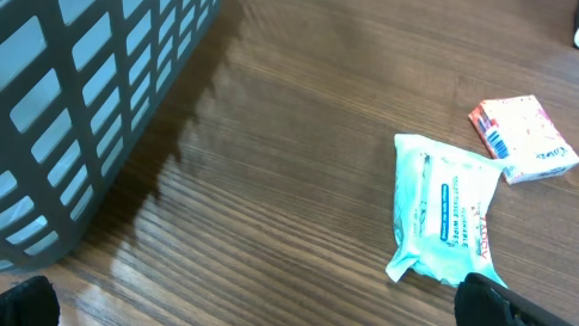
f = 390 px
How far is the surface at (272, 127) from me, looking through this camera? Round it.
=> 33 centimeters.
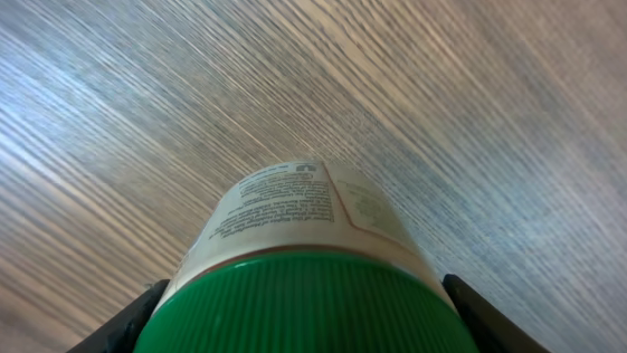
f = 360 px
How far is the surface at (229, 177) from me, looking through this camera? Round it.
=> 18 centimeters.
